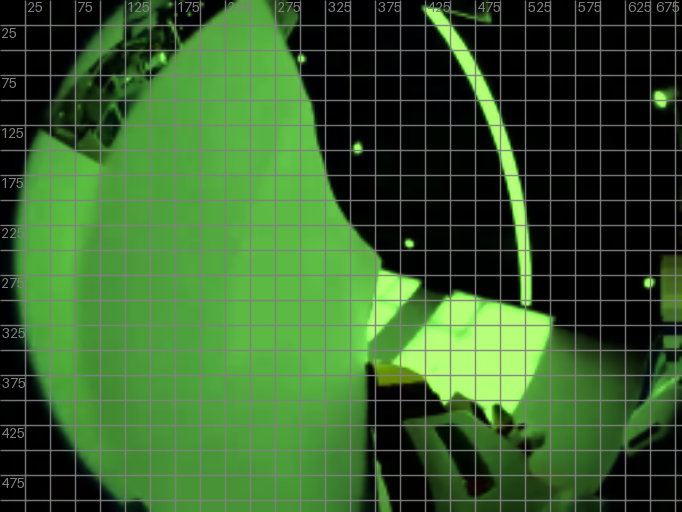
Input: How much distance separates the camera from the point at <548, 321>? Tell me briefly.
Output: Approximately 2.02 m.
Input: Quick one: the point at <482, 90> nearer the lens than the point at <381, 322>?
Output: yes
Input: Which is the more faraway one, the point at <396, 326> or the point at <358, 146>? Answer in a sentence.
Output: The point at <396, 326> lies farther out.
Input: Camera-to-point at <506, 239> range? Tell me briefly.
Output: Roughly 2.32 m.
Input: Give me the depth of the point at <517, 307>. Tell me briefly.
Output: Approximately 2.49 m.
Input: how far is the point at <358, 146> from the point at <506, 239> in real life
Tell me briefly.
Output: About 2.20 m, straight-line.
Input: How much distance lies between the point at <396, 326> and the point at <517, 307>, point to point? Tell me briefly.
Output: Estimated: 1.90 m.
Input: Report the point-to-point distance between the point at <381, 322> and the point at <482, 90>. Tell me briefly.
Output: Just about 3.49 m.
